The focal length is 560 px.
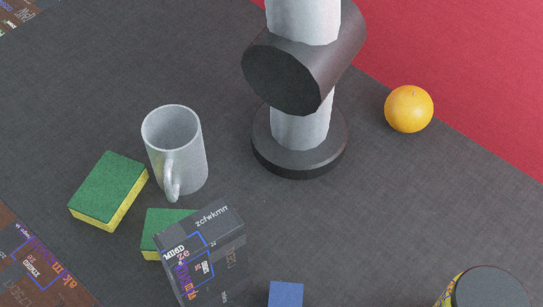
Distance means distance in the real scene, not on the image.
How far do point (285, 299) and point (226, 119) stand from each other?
30.8 centimetres

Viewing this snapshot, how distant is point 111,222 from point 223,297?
0.184 m

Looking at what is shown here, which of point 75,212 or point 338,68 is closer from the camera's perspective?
point 338,68

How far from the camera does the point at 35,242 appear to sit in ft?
5.199

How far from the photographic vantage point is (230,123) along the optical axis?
0.867 m

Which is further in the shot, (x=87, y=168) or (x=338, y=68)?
(x=87, y=168)

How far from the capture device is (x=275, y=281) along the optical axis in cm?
69.6

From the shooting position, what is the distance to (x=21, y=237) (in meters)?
1.593

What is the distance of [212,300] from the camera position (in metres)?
0.680

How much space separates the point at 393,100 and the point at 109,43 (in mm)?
488

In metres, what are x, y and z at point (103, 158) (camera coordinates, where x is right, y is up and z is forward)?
(-0.236, -0.007, 0.791)

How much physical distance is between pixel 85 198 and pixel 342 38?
39.8 centimetres

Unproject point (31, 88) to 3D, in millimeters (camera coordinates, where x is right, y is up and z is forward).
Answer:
(-385, 104, 904)

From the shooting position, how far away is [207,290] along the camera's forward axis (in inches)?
25.44

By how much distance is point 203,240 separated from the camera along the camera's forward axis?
56.1 cm

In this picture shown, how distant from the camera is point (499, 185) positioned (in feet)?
2.647

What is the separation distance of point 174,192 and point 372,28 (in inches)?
23.22

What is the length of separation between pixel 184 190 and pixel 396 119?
322 millimetres

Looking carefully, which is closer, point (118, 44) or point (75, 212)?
point (75, 212)

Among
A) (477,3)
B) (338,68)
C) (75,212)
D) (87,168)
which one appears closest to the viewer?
(338,68)

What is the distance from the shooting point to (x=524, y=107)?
0.999 metres

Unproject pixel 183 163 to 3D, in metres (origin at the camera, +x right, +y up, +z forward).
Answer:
(-0.114, -0.013, 0.732)

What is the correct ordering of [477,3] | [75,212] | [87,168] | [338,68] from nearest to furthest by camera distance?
[338,68] < [75,212] < [87,168] < [477,3]
